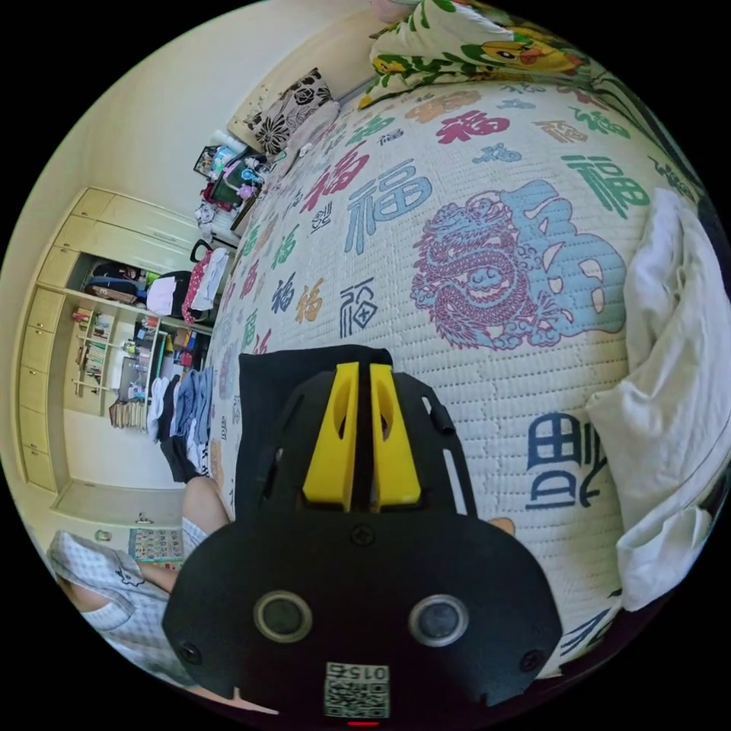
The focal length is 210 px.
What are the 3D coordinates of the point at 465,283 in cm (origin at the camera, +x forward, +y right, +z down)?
(14.7, 7.7, -6.8)

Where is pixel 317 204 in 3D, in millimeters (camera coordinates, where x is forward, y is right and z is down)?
(351, -101, -339)

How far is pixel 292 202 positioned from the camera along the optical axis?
0.468 m

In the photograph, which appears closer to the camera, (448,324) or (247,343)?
(448,324)

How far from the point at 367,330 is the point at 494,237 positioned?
0.465ft

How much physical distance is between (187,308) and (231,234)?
2.722ft

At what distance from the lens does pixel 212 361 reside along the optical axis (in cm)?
71.1

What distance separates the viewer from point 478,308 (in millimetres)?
139

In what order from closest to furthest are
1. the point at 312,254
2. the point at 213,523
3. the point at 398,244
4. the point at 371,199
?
1. the point at 398,244
2. the point at 371,199
3. the point at 312,254
4. the point at 213,523

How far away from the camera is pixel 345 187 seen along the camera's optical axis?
0.298 metres

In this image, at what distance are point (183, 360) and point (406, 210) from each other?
2825 millimetres

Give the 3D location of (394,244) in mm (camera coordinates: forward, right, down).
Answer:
(202, 29, -134)

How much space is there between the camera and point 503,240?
13.1cm

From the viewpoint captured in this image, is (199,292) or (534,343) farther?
(199,292)

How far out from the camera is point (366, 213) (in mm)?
242

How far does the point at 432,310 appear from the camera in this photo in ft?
0.533

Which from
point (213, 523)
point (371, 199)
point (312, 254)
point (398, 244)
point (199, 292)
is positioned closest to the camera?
point (398, 244)

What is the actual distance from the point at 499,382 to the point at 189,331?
2.650 m

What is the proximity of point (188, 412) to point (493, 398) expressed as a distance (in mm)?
853

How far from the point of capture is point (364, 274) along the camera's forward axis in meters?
0.221

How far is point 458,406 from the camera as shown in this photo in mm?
138

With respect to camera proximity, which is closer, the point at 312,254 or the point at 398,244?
the point at 398,244

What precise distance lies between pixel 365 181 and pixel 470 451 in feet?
1.276
